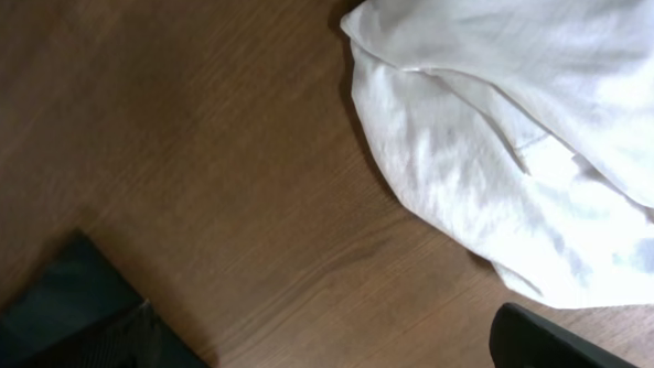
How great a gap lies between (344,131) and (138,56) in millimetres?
177

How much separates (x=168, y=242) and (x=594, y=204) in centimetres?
32.8

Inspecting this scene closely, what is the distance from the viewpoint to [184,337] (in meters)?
0.327

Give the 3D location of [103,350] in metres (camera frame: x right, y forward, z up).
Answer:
(-0.045, 0.071, -0.034)

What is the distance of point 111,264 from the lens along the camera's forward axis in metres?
0.321

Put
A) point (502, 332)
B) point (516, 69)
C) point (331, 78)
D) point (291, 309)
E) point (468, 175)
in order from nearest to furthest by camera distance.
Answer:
point (502, 332) → point (516, 69) → point (468, 175) → point (331, 78) → point (291, 309)

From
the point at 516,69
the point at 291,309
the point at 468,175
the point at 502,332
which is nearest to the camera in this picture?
the point at 502,332

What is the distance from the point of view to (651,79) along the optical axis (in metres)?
0.215

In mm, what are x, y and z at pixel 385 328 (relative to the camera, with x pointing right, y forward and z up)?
(50, 306, -125)

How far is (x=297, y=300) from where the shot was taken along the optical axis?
309mm

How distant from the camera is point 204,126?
0.291 m

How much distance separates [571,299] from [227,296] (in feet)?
0.889

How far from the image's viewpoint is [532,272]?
0.251 meters

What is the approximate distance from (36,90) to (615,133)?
1.426ft

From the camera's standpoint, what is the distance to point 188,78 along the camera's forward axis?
0.938 feet

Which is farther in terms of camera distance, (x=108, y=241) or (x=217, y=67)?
(x=108, y=241)

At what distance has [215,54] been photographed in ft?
0.921

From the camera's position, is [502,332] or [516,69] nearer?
[502,332]

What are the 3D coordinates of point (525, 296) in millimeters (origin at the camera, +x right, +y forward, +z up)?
(162, 290, -92)

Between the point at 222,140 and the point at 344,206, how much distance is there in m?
0.113

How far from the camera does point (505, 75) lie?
220 mm

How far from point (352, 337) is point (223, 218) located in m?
0.152

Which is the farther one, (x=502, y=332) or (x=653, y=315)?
(x=653, y=315)
